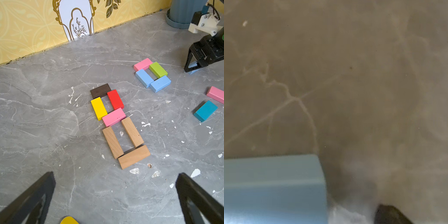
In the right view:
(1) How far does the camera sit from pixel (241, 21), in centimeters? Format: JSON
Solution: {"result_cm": 8}
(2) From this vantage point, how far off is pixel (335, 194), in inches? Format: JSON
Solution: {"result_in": 4}
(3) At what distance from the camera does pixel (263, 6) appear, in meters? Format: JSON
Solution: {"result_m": 0.09}
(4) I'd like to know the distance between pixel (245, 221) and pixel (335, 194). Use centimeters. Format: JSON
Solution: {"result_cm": 3}
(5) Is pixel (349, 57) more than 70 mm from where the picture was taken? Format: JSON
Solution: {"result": true}
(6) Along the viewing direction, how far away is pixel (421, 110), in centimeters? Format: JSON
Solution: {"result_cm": 11}
